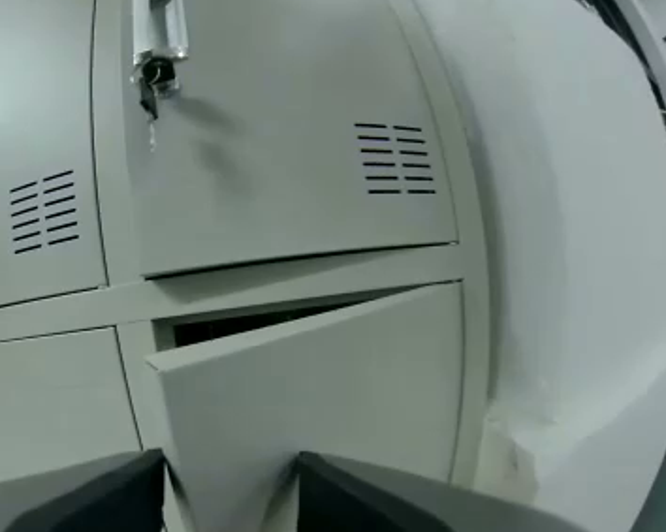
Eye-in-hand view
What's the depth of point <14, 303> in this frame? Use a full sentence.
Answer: Measured from the camera, point <14, 303> is 13.6 centimeters away.
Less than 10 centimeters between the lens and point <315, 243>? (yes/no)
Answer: No
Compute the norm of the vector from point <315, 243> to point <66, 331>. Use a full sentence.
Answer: In the real scene, point <315, 243> and point <66, 331> are separated by 20.7 centimeters, point to point.
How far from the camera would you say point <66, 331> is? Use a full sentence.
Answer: Seen from the camera, point <66, 331> lies at a depth of 15.1 centimeters.
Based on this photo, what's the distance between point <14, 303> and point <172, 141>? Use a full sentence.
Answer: Point <14, 303> and point <172, 141> sit about 19.1 centimeters from each other.
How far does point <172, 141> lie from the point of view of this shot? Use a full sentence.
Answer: Looking through the camera, point <172, 141> is about 17.7 centimeters away.
